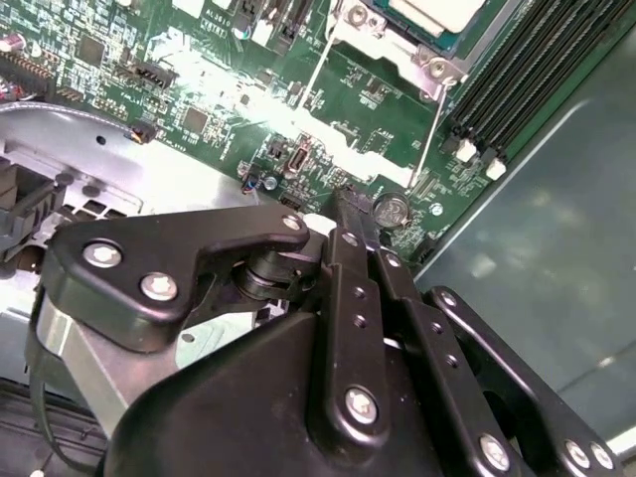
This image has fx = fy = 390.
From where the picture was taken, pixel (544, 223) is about 18 centimeters away.
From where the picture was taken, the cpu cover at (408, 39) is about 18 centimeters away.
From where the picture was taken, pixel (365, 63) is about 19 centimeters away.
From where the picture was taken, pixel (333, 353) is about 7 centimeters away.
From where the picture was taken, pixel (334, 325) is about 8 centimeters away.
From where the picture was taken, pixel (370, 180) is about 23 centimeters away.
